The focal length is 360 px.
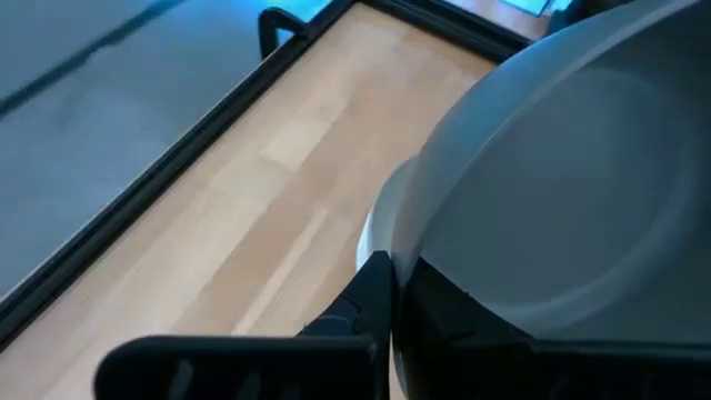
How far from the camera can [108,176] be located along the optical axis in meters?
1.310

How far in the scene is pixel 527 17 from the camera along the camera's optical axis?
62.9cm

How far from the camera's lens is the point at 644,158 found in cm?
13.7

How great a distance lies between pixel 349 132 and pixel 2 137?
156.3cm

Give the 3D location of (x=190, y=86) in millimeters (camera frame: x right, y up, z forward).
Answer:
(-742, 518, 1575)

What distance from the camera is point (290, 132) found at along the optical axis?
44.1cm

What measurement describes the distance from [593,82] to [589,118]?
0.042 feet

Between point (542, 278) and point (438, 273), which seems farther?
point (542, 278)

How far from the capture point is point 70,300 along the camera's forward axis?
311mm

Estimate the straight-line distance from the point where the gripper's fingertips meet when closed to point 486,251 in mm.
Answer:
49

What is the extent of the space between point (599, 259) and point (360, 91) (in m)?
0.400

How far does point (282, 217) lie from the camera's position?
15.12 inches

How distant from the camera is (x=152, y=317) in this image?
0.315 metres

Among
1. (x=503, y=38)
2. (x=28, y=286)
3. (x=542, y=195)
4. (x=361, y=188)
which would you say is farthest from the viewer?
(x=503, y=38)

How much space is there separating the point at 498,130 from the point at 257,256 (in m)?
0.318

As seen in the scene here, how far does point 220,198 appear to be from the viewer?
0.383 m

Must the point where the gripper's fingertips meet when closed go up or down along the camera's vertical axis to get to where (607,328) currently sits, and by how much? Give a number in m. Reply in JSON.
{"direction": "down", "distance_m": 0.033}

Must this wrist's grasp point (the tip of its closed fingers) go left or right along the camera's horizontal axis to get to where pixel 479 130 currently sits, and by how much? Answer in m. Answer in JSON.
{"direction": "right", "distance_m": 0.018}

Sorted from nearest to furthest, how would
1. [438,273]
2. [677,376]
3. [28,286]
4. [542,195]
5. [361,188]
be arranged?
[677,376]
[438,273]
[542,195]
[28,286]
[361,188]

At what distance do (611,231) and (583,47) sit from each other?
10.2 centimetres

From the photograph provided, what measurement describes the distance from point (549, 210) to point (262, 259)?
28.2 cm

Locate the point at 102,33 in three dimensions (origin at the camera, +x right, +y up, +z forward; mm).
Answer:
(-1186, 786, 1647)

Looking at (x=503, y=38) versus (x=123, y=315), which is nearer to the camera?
(x=123, y=315)

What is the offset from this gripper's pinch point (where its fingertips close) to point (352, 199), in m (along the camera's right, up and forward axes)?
(-0.017, 0.024, 0.300)

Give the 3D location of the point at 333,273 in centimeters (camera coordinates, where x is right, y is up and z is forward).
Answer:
(-2.5, -7.1, 36.2)

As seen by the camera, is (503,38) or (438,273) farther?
(503,38)

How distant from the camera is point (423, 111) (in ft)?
1.633
